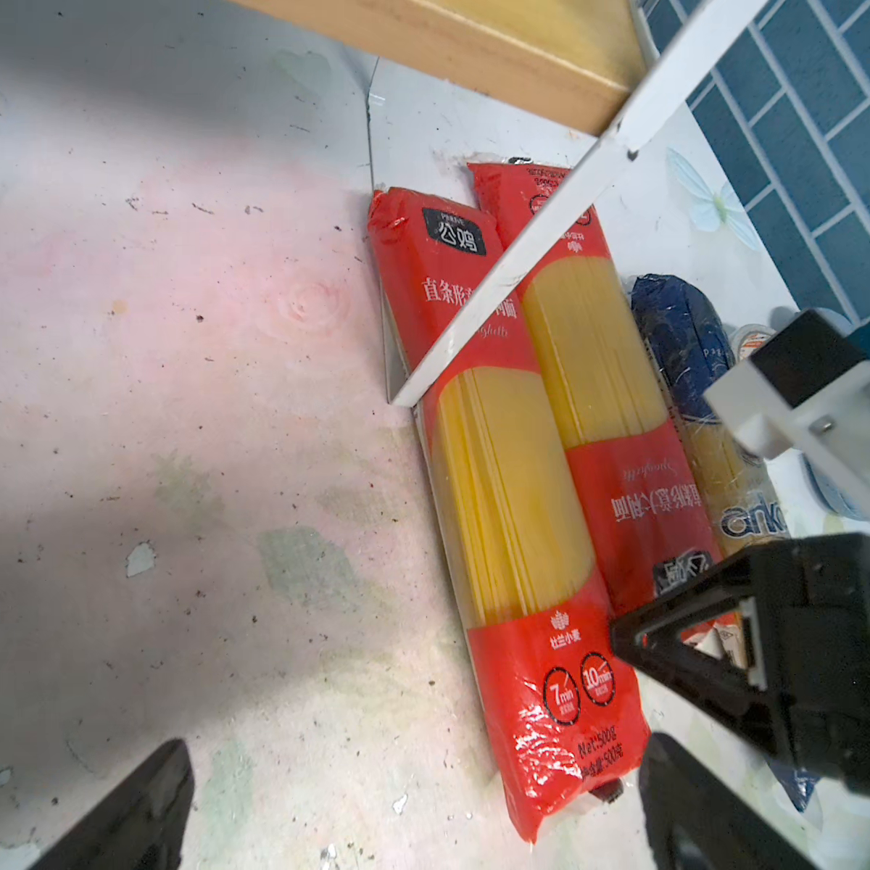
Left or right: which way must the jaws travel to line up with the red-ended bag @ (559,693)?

right

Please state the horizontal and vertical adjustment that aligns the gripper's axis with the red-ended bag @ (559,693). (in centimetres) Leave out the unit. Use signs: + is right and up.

5.8, -8.0

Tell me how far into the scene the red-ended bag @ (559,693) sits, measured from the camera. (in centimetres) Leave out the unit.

19.9

